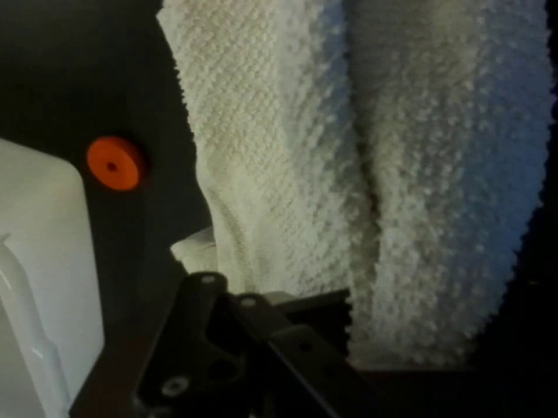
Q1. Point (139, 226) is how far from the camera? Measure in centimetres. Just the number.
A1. 32.0

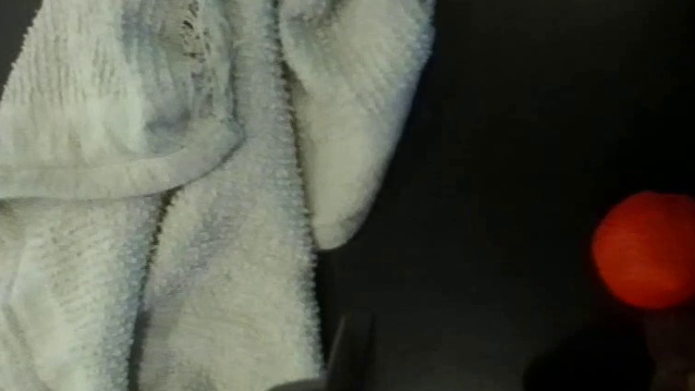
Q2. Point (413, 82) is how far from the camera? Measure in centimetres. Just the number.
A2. 24.8

